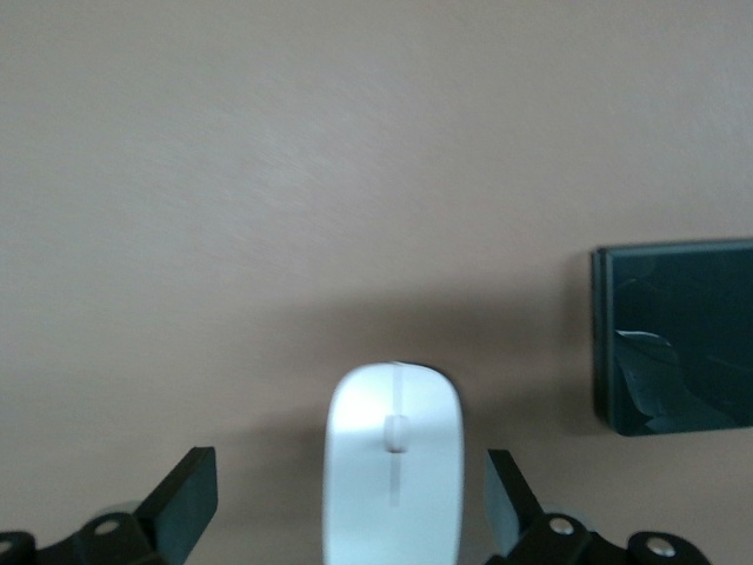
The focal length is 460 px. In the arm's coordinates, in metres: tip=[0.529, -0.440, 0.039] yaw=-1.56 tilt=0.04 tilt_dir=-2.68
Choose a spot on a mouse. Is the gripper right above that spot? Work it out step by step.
Mouse: at (393, 441)
Where the gripper would land: (355, 420)
Error right in the picture ≈ 0.016 m
Error up in the picture ≈ -0.009 m
Picture right, in the arm's axes = (cos(yaw), sin(yaw)) = (cos(-1.56), sin(-1.56)) = (0.011, -1.000)
Picture up, in the arm's axes = (-sin(yaw), cos(yaw)) = (1.000, 0.011)
Move = error right × picture right + error up × picture up = 0.016 × (0.011, -1.000) + (-0.009) × (1.000, 0.011) = (-0.009, -0.016) m
Goal = tip + move = (0.529, -0.440) + (-0.009, -0.016) = (0.520, -0.456) m
Length of the move = √((-0.009)² + (-0.016)²) = 0.018 m
Lined up (within 0.02 m)? 0.018 < 0.02, so yes
